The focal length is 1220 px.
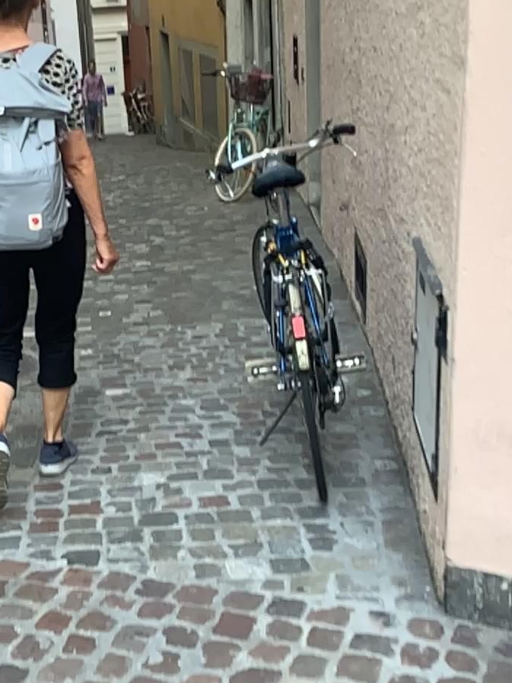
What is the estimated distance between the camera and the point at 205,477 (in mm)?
3601

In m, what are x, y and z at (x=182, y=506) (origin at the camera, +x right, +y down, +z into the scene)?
(-0.21, 0.46, 3.40)

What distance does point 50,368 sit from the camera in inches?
147

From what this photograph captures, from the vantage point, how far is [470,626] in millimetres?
2777

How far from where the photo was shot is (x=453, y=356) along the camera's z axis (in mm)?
2708

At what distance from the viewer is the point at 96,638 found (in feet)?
8.99

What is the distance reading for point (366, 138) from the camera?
422cm

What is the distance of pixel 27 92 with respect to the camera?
321cm

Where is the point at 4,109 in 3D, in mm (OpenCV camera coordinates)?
(-667, -616, 3206)

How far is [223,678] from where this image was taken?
260 centimetres

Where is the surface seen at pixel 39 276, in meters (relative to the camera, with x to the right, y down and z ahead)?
(-0.64, -0.19, 3.56)

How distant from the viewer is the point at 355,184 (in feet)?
14.5
